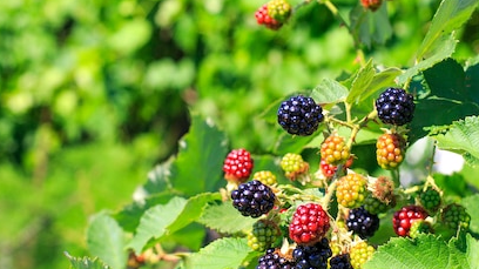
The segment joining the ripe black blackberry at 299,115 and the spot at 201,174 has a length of 0.144 m.
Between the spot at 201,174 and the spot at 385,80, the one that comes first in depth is the spot at 385,80.
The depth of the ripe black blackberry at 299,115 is 0.570 m.
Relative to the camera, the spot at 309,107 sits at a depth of 0.570 m.
